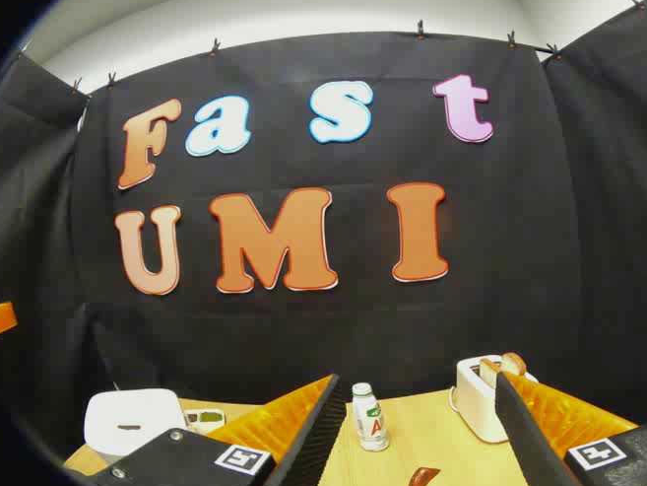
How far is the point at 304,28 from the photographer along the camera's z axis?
95.4 centimetres

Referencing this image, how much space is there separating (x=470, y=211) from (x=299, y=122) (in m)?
0.600

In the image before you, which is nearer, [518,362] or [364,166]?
[518,362]

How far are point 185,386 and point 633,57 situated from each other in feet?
6.176

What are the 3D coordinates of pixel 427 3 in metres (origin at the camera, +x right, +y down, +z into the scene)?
(0.345, -1.196, 0.947)

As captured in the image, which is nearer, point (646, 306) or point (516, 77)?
point (646, 306)

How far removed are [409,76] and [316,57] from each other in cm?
33.0

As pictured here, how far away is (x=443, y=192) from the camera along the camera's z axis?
85.2 cm

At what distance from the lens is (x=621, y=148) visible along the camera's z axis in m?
0.541

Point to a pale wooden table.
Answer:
(462,478)

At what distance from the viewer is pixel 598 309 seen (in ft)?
2.160

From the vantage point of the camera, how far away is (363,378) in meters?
0.879

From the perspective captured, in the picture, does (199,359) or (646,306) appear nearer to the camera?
(646,306)

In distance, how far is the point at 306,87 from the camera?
908mm

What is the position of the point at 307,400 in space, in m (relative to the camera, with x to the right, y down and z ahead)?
(-0.012, 0.078, 0.124)

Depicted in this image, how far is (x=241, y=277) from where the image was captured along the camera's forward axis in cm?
90.9

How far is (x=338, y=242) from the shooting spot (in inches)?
34.79

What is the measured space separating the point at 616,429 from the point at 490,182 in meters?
0.927
